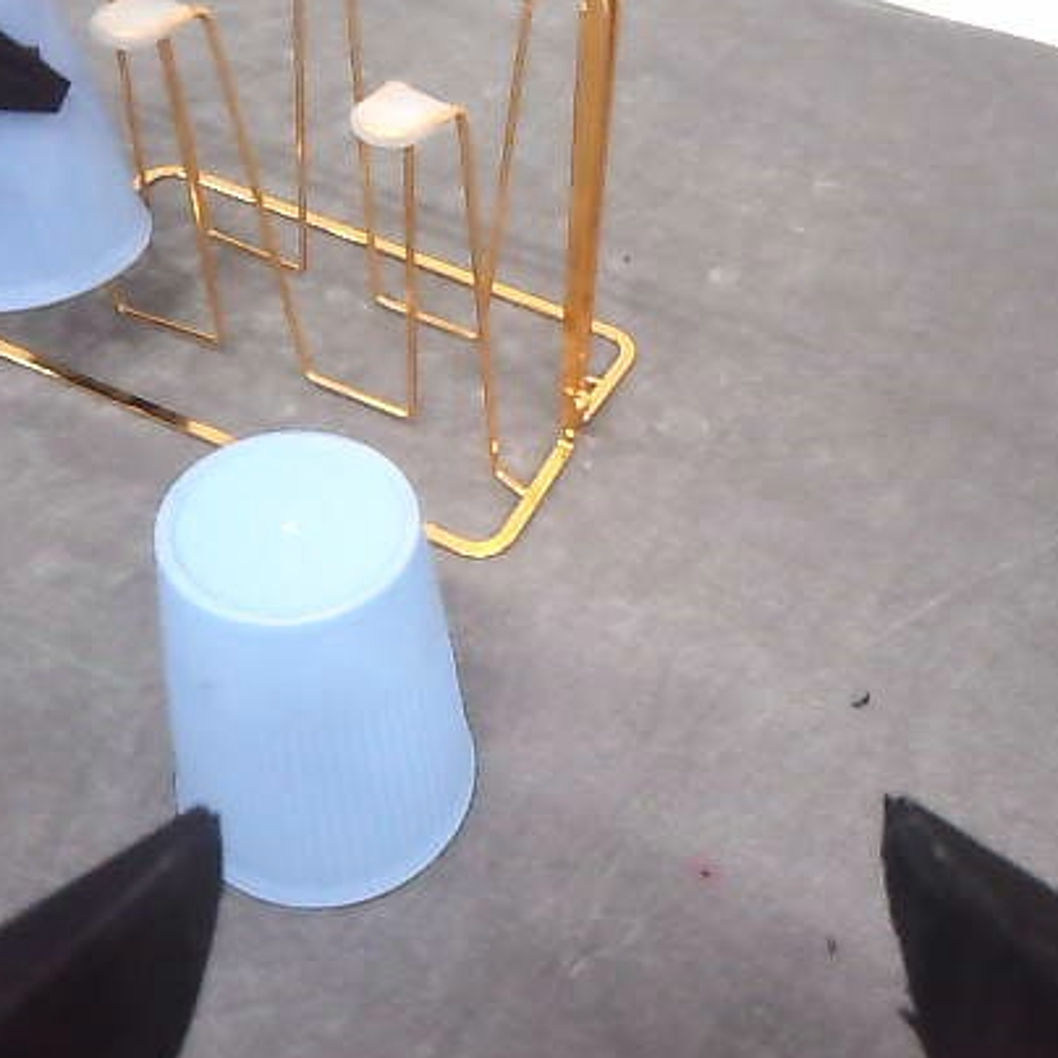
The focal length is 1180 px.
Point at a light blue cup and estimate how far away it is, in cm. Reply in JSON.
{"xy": [318, 726], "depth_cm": 26.4}
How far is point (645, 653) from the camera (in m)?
0.371
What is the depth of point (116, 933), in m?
0.097
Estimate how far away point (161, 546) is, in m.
0.251
